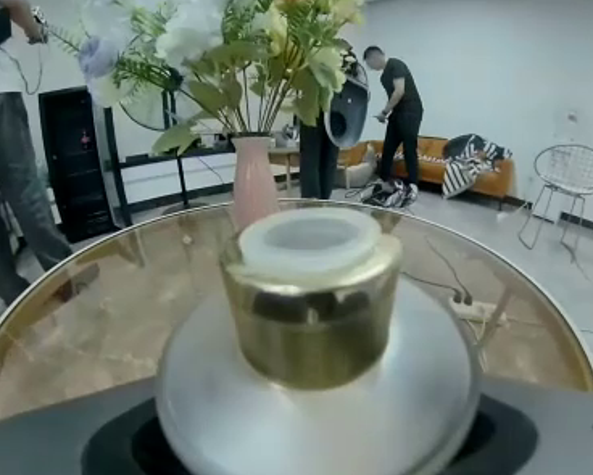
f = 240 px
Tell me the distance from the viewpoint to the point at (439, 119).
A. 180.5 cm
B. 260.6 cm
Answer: B
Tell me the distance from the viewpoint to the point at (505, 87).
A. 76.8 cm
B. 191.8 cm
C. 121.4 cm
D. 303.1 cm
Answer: B
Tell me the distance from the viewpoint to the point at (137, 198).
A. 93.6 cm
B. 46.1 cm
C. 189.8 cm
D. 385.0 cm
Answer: C
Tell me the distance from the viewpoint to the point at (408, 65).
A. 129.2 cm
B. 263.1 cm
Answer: B
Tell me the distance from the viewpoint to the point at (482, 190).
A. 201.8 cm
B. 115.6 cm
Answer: A
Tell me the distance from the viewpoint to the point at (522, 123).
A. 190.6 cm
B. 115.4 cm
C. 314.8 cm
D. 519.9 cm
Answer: A
